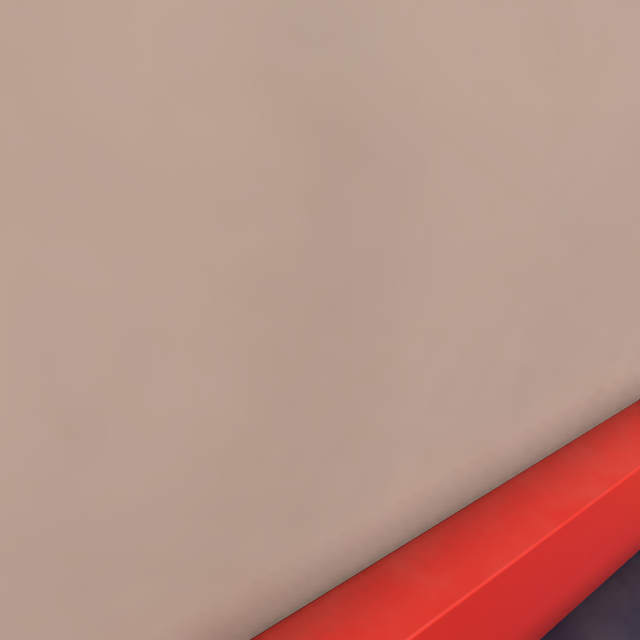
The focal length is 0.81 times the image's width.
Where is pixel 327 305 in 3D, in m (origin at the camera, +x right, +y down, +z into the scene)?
(0.003, -0.006, 0.229)

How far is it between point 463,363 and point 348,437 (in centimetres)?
8.5

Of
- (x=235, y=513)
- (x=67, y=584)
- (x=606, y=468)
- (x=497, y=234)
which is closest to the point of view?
(x=67, y=584)

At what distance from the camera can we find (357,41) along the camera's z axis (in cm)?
19.0

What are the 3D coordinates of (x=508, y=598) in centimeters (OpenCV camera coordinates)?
(12.6, 18.7, 35.1)

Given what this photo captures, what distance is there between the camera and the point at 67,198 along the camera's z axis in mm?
155

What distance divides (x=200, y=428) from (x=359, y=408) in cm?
8.7

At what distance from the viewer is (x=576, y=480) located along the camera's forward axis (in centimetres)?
39.9

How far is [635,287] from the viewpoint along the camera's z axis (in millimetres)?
402

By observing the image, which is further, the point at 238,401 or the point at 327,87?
the point at 238,401

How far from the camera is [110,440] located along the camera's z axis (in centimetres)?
19.3

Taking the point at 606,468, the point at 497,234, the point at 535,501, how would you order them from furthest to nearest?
1. the point at 606,468
2. the point at 535,501
3. the point at 497,234

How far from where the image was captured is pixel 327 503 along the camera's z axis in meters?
0.282

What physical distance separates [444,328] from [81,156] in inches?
7.73

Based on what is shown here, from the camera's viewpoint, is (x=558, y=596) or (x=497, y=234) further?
(x=558, y=596)

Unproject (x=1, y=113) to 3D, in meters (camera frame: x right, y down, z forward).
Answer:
(-0.084, -0.055, 0.139)

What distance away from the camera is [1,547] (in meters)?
0.184

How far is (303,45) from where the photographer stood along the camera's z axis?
179 mm

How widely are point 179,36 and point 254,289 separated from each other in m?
0.089

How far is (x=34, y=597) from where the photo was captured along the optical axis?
0.200m

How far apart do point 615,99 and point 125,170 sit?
0.274 meters

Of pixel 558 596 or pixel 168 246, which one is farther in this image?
pixel 558 596
